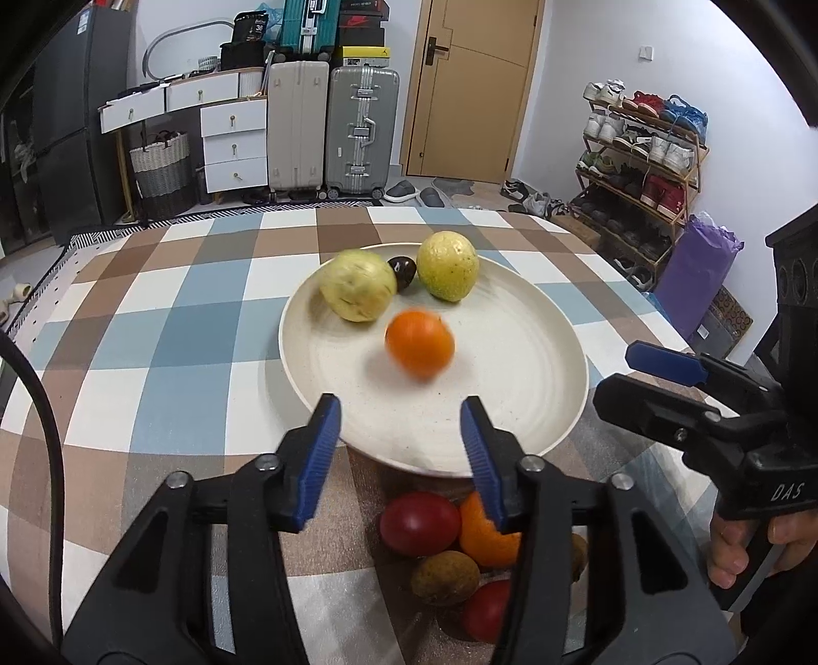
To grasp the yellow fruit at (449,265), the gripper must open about 59 mm.
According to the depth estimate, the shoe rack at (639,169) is 1276 mm from the camera.
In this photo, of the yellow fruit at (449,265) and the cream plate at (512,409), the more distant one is the yellow fruit.
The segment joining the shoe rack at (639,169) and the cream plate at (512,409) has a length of 1951 mm.
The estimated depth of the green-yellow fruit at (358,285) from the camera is 217 mm.
